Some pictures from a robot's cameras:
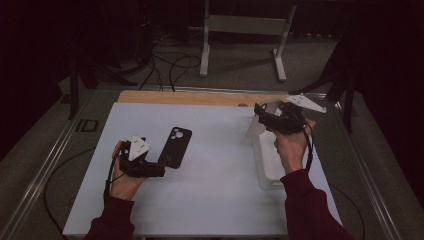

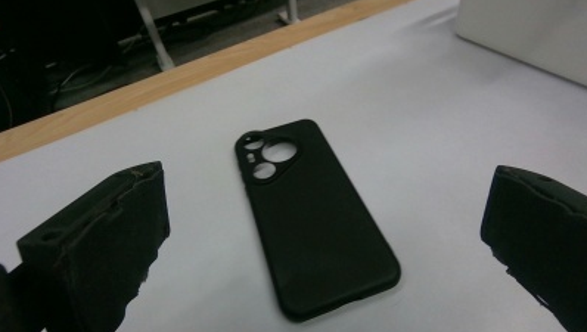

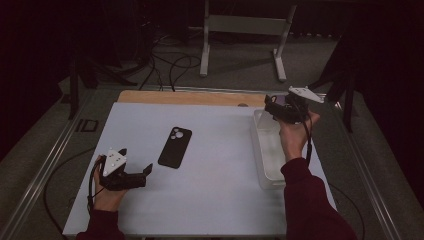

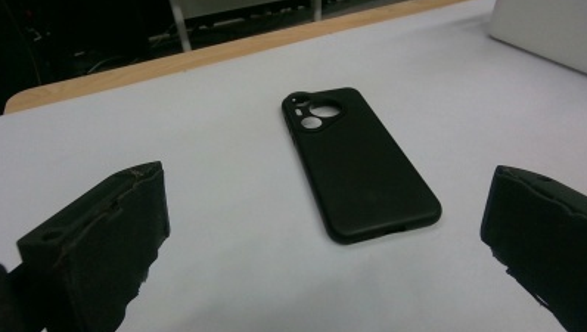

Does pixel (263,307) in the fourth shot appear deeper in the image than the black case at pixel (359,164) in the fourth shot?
Nope
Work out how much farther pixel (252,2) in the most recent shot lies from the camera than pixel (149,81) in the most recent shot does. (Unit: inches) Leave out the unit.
50.9
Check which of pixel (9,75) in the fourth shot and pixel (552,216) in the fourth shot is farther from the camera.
pixel (9,75) in the fourth shot
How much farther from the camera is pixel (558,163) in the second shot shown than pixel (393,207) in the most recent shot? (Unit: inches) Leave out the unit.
1.4
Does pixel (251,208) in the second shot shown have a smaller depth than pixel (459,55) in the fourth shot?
Yep
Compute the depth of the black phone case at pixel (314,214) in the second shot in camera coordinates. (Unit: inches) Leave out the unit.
8.7
